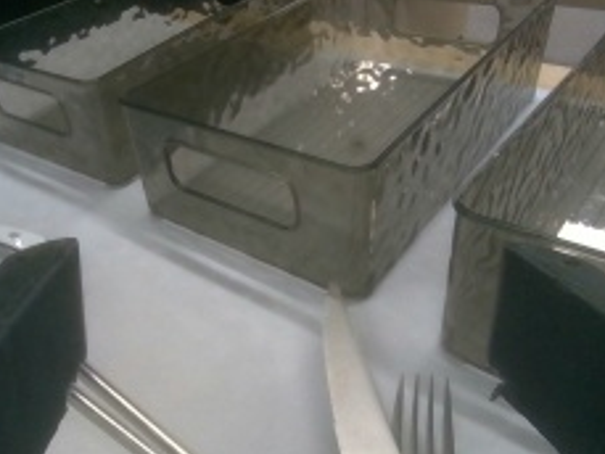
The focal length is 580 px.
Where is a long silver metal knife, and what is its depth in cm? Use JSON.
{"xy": [365, 439], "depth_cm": 20.7}
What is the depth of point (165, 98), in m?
0.338
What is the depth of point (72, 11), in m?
0.484
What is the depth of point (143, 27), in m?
0.553
